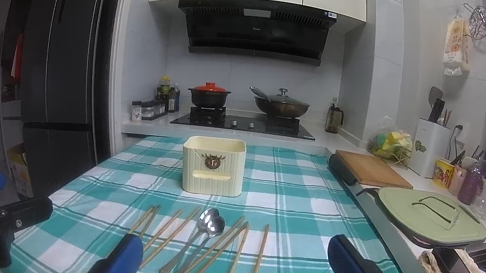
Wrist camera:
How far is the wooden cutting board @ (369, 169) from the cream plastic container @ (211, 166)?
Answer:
52.0 cm
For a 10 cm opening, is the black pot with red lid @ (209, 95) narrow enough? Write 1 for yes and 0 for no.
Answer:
0
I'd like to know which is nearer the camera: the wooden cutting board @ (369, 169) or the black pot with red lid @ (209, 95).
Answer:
The wooden cutting board
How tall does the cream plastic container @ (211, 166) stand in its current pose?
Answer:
11.8 cm
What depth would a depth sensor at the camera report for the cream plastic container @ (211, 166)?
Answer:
54.4 cm
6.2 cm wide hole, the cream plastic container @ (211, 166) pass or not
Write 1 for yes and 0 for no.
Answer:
0
